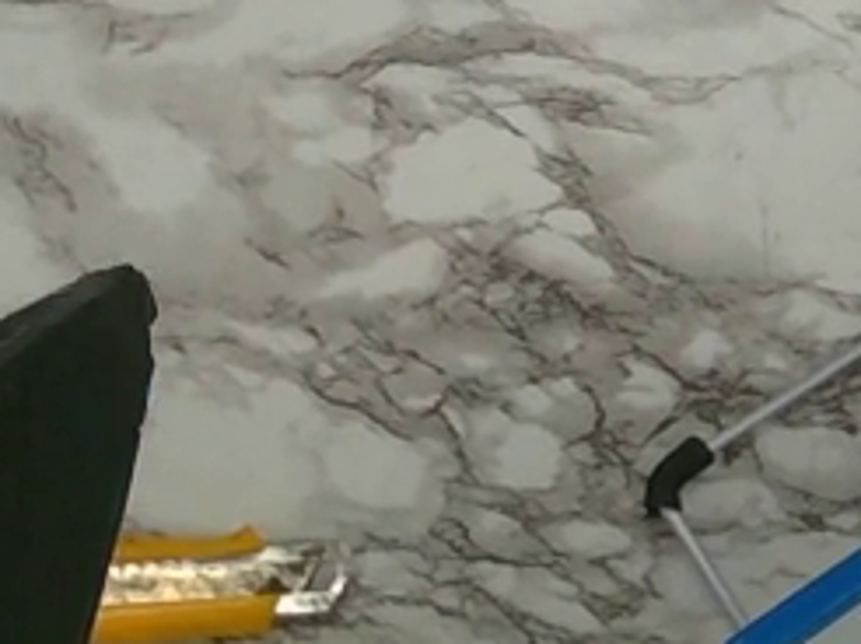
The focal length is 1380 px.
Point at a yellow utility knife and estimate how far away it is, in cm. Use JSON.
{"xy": [176, 589], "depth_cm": 36.9}
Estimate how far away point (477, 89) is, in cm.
47.9
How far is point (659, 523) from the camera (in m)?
0.411
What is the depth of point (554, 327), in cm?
43.8
